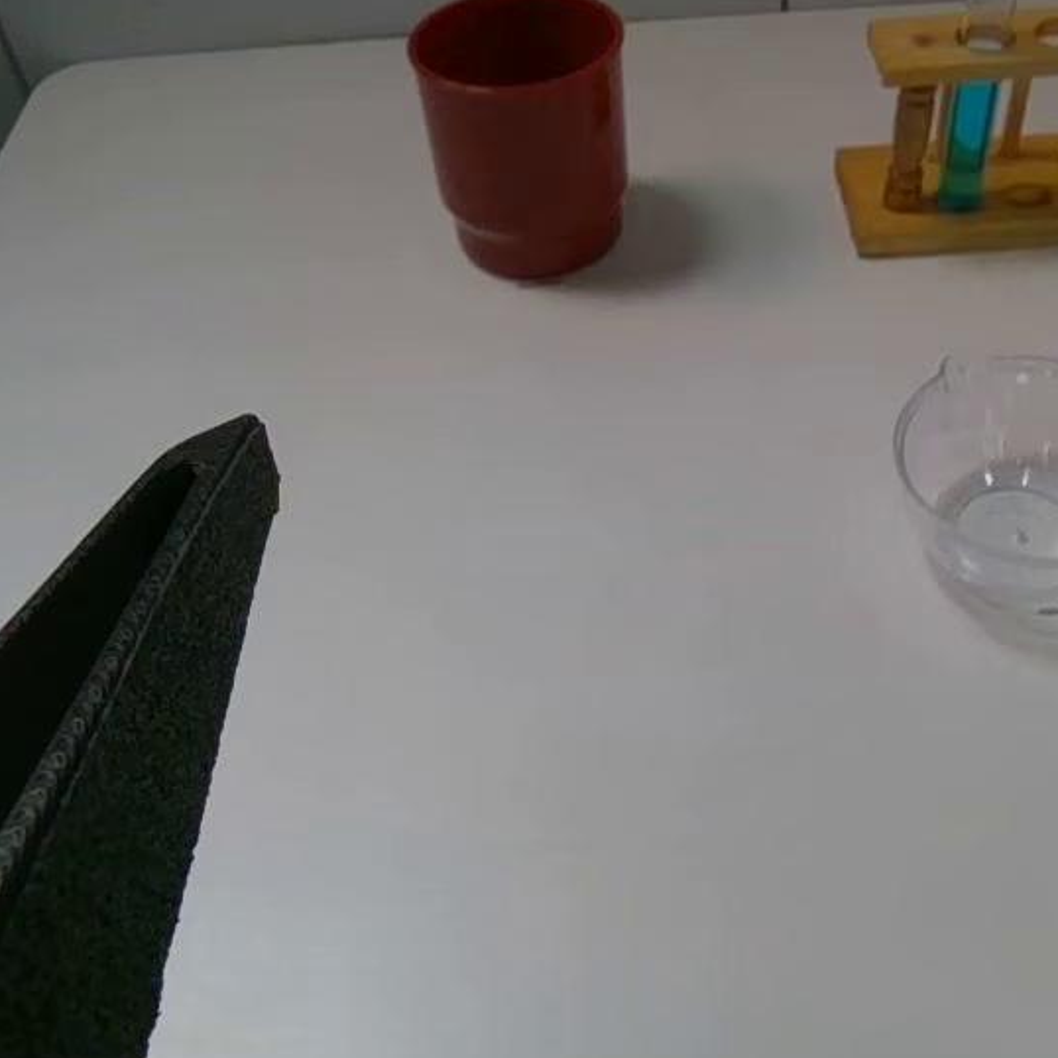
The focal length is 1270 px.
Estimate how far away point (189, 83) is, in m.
0.639
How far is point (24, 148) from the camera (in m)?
0.605
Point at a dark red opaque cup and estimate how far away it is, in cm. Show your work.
Position in the image: (516, 48)
Edge pixels: (430, 136), (622, 131)
Span in pixels = √((622 - 430)² + (136 - 131)²) = 192 px
Actual span ≈ 7.3 cm
Depth = focal length · actual span / span in pixels = 1270 · 7.3 / 192 = 48.3 cm
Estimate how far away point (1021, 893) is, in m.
0.335
